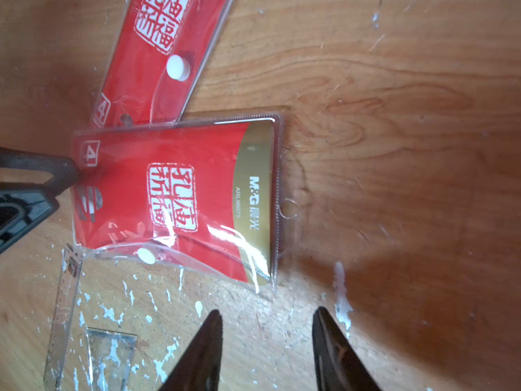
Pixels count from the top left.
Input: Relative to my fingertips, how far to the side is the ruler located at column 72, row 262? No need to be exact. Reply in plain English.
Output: Relative to the jaws, the side-to-side position of the ruler located at column 72, row 262 is 0.18 m left.
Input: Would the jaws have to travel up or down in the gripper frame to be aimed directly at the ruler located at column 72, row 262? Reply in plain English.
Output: For pointing at the ruler located at column 72, row 262, the required vertical shift in the gripper's frame is down.
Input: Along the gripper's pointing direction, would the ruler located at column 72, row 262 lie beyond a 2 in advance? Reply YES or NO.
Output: YES.
